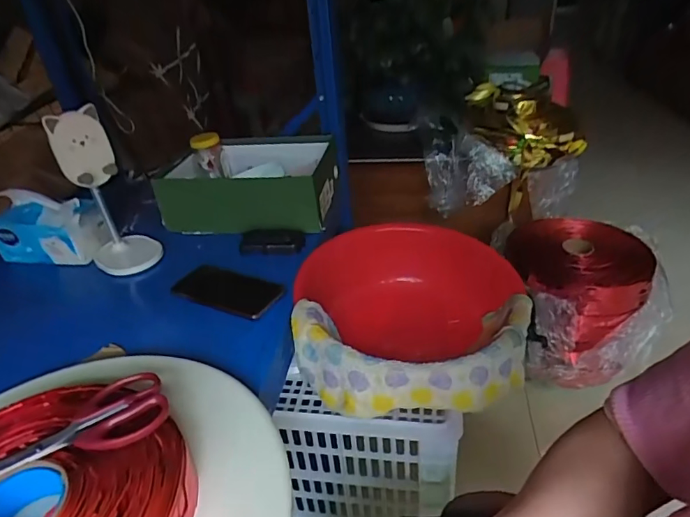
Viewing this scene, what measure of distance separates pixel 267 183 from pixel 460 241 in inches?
13.35

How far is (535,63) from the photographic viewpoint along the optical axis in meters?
1.858

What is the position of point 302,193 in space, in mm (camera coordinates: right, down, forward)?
(-73, -112, 818)

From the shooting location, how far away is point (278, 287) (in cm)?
70.4

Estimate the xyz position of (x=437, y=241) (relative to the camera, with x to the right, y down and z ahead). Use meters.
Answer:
(0.154, -0.028, 0.789)

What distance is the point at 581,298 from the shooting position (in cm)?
113.0

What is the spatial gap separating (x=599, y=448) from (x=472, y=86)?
1366 mm

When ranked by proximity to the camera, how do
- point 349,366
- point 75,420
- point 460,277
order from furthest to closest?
point 460,277 > point 349,366 > point 75,420

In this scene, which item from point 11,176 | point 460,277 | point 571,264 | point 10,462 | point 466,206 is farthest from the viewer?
point 466,206

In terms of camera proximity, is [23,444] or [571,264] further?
[571,264]

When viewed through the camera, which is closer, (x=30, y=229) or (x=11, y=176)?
(x=30, y=229)

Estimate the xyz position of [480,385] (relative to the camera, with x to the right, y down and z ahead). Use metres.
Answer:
(0.163, 0.153, 0.566)

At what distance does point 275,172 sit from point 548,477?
2.663ft

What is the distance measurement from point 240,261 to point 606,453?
0.618m

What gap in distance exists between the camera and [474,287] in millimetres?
770

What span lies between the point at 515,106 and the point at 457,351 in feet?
2.905

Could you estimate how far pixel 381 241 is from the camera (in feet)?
2.619

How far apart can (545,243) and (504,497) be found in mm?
849

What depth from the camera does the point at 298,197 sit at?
831 millimetres

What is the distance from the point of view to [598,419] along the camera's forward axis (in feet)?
1.205

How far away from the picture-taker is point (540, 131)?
1.371m

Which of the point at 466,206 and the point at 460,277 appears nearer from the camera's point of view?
the point at 460,277

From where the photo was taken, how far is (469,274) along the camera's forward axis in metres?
0.778
